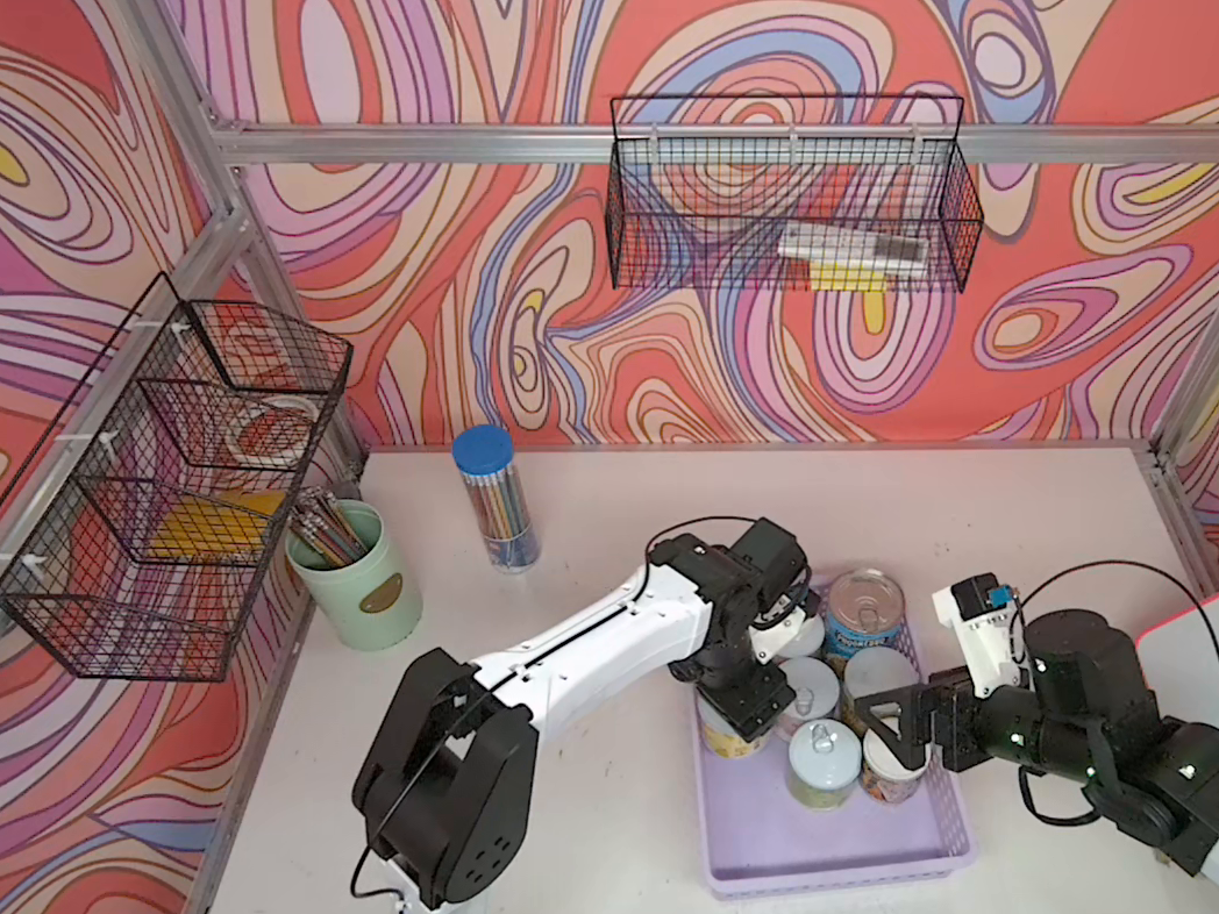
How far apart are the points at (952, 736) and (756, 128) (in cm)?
65.1
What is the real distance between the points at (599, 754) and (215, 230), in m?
0.707
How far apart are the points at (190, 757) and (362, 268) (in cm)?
59.0
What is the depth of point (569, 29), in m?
0.847
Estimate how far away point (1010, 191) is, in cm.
98.1
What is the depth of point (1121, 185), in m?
0.971
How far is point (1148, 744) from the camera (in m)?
0.581
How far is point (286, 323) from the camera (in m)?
0.841
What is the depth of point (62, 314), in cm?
72.4
